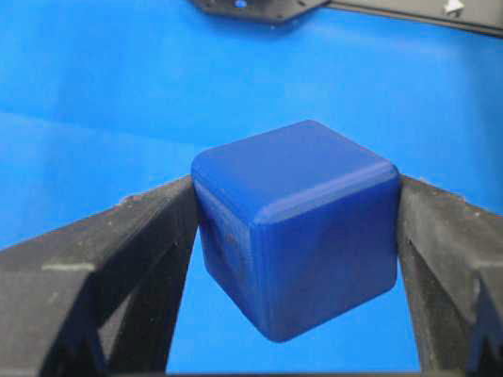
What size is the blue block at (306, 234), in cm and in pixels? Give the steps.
True span ~ 4.9 cm
Edges: (276, 129), (331, 319)
Apparent span = sqrt((331 - 276)**2 + (319 - 129)**2) = 198 px
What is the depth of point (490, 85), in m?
0.68
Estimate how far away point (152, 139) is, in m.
0.55
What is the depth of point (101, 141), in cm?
53.9
